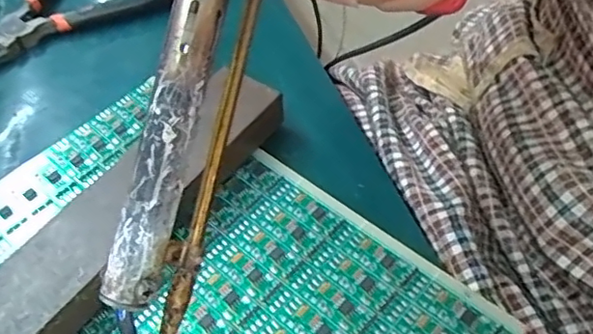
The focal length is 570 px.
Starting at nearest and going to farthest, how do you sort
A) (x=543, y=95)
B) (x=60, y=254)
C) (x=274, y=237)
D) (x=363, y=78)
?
(x=60, y=254)
(x=274, y=237)
(x=543, y=95)
(x=363, y=78)

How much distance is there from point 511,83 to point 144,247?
0.710 feet

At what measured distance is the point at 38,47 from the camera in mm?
293

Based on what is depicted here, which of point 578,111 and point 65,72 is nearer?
point 578,111

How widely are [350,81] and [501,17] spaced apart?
0.304 ft

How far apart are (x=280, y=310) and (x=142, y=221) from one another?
83 mm

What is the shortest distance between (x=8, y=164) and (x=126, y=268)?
14.4 centimetres

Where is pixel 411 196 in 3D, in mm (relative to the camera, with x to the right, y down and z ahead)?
(55, 14, 277)

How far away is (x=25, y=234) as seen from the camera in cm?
22.0

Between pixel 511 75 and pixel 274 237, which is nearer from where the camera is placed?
pixel 274 237

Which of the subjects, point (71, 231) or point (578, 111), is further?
point (578, 111)

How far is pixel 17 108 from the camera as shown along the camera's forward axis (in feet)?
0.874

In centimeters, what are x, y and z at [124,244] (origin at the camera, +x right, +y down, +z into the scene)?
(-4.1, 1.8, 13.2)

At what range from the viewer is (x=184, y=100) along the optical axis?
13.3 cm

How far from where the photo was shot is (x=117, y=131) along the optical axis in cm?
25.3

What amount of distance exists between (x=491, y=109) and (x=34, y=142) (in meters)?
0.221

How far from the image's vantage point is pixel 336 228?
22.0cm

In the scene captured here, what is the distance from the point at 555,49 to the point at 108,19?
229 millimetres

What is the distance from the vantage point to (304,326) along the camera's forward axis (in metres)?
0.195

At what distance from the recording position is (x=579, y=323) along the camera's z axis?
0.247 meters

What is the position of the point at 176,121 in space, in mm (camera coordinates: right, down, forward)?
(-29, -11, 133)

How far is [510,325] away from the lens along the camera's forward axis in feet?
0.634

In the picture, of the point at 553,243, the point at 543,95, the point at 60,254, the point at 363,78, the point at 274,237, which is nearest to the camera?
the point at 60,254
